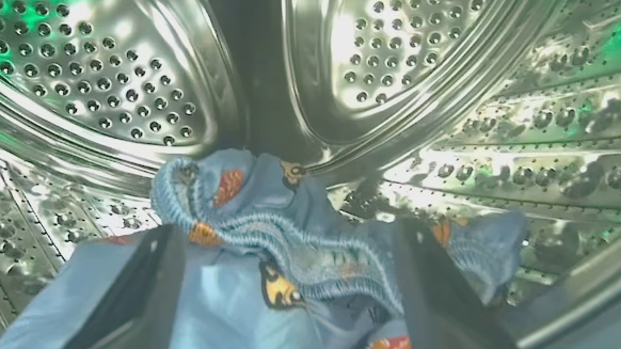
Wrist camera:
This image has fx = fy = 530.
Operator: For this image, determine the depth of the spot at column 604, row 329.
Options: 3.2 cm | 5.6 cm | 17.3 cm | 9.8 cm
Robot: 17.3 cm
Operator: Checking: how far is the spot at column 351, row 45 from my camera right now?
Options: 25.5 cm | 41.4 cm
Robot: 41.4 cm
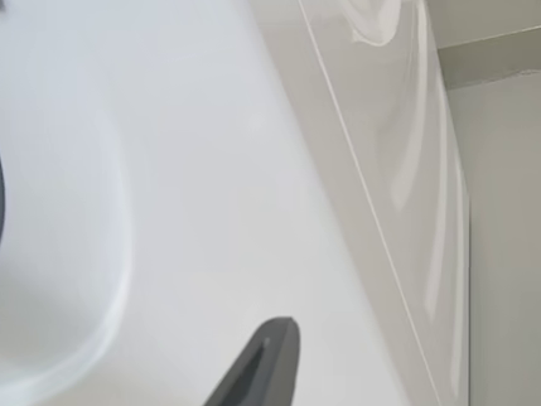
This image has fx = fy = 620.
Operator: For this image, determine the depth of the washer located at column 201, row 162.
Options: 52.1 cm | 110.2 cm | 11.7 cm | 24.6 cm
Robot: 24.6 cm
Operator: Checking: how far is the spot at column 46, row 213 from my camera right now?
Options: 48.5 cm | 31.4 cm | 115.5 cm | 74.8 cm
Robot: 31.4 cm
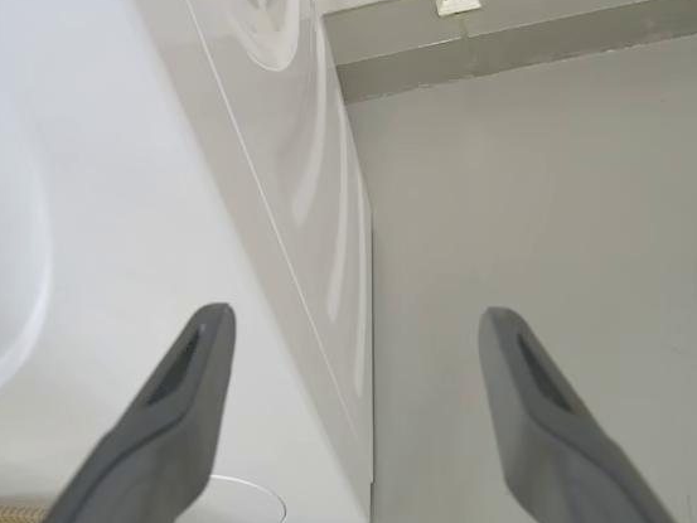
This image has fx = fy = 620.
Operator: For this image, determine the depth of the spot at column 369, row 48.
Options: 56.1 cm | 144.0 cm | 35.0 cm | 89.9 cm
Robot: 89.9 cm
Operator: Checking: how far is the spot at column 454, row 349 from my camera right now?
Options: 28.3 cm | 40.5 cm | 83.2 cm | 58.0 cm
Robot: 58.0 cm
